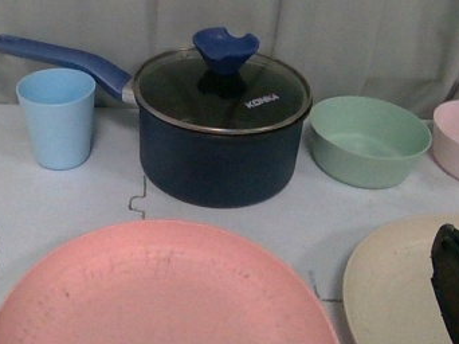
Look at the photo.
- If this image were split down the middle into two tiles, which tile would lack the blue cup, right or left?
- right
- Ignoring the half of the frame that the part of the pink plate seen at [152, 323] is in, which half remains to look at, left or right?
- right
